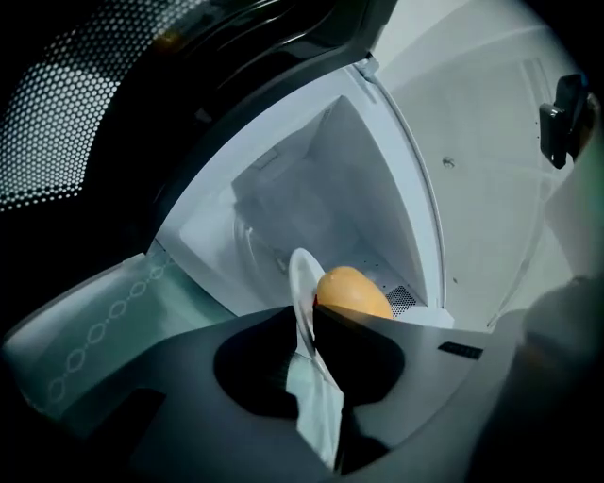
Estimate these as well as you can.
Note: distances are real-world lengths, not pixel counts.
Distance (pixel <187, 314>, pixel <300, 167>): 0.357 metres
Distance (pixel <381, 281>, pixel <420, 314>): 0.100 metres
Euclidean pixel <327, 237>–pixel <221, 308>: 0.321 metres
